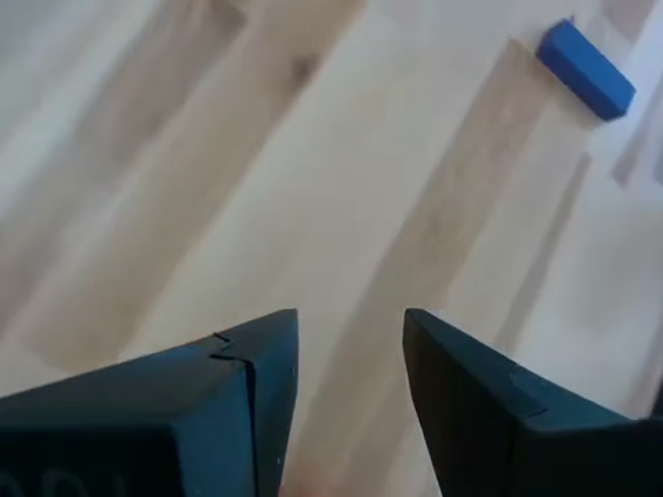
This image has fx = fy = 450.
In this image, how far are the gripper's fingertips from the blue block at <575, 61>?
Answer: about 28.4 cm
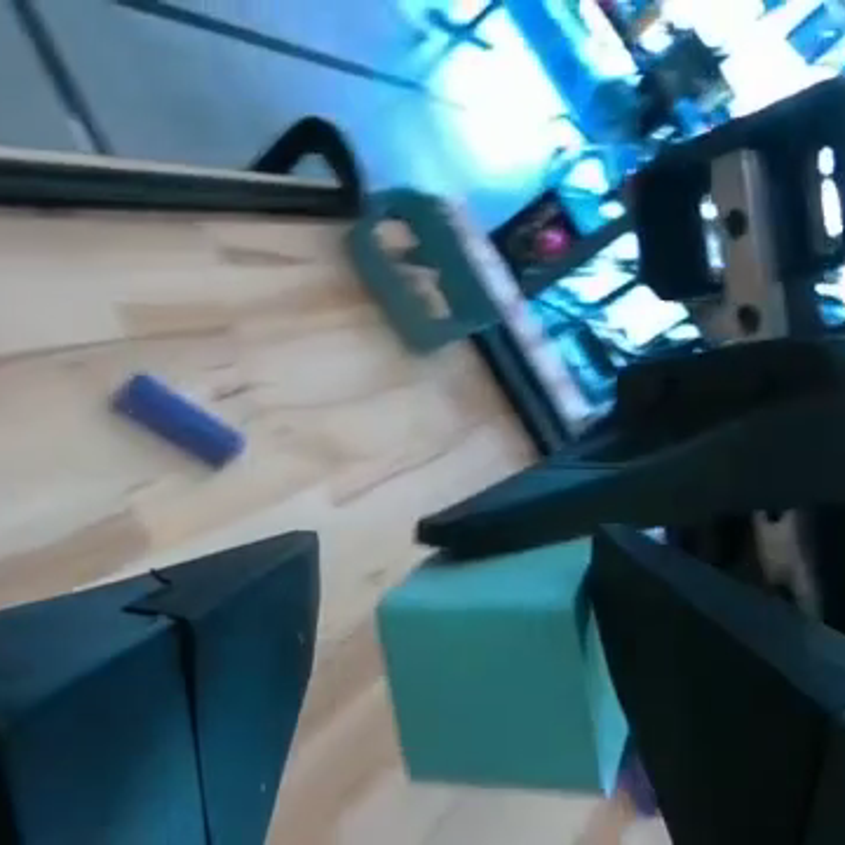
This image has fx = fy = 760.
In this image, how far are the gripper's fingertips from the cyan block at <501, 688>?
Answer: about 2.3 cm
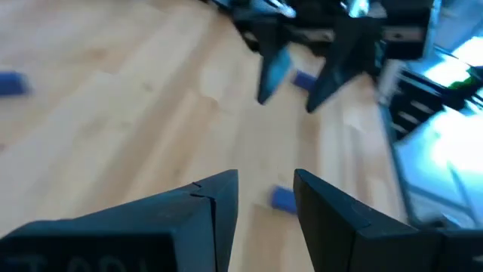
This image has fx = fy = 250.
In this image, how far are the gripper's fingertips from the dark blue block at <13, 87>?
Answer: about 32.6 cm
